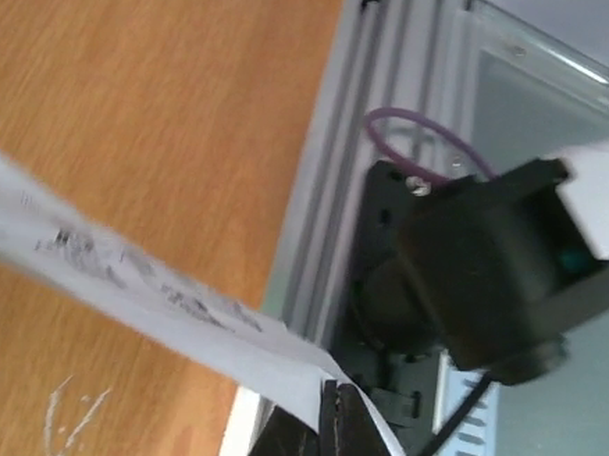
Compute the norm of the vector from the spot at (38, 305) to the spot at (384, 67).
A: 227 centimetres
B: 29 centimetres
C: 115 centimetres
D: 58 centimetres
B
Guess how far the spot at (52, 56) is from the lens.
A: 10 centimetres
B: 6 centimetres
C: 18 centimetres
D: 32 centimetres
D
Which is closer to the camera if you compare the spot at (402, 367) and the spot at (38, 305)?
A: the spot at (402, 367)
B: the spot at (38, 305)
B
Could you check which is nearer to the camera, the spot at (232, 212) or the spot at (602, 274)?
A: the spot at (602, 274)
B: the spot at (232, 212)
A
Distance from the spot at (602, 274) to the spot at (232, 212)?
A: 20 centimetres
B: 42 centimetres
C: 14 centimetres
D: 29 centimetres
A
